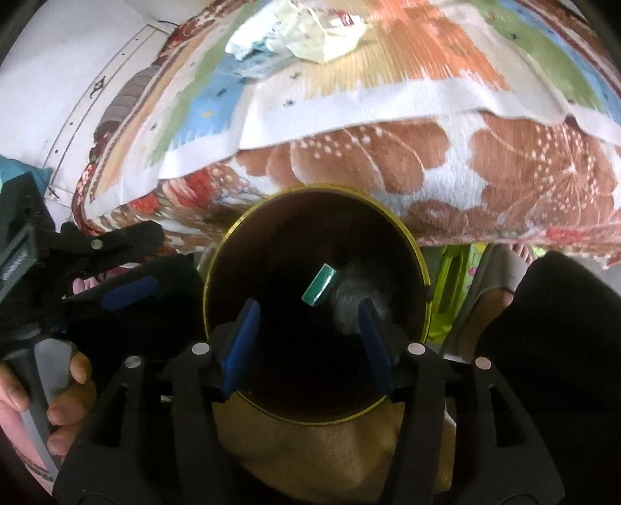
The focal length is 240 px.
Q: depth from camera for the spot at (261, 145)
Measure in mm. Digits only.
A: 221
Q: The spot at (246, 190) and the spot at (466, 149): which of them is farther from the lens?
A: spot at (246, 190)
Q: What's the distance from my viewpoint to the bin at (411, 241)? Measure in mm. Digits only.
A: 190
